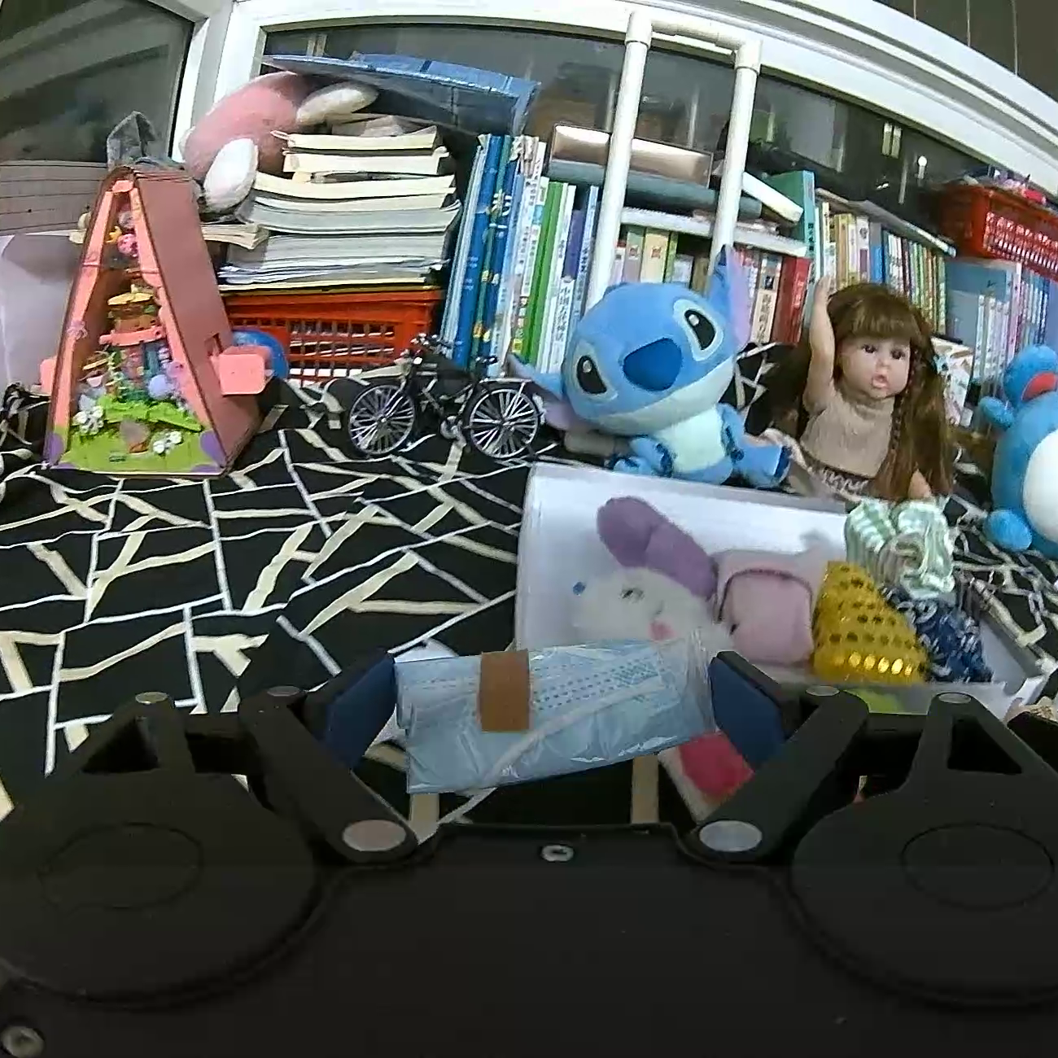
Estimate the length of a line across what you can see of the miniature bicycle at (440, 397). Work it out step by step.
Real size ≈ 16.7 cm
Endpoints: (352, 396), (537, 399)
Apparent size = √((537 - 352)² + (399 - 396)²) = 185 px
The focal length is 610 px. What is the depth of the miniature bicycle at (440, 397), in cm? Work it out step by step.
Depth = focal length · real size / apparent size = 610 · 16.7 / 185 = 55.1 cm
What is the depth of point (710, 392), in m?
0.491
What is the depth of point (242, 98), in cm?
43.1
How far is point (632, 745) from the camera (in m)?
0.132
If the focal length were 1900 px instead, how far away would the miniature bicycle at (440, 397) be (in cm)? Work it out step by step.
Depth = focal length · real size / apparent size = 1900 · 16.7 / 185 = 171.5 cm
